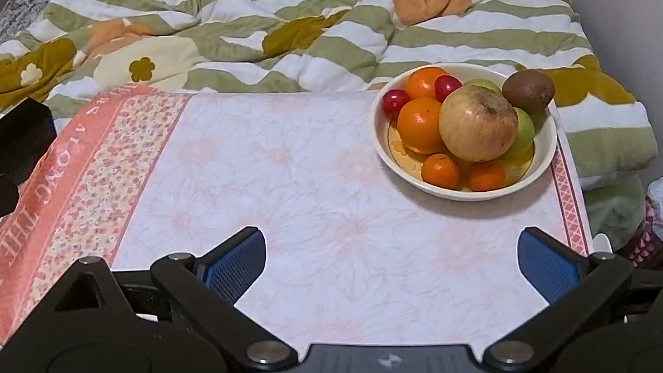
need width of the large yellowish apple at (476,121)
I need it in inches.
Roughly 2.8 inches.
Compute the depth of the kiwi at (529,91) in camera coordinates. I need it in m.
Roughly 0.417 metres.
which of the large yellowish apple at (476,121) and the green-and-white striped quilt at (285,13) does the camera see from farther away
The green-and-white striped quilt.
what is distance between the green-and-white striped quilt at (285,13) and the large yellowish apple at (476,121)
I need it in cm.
Roughly 81.2 centimetres.
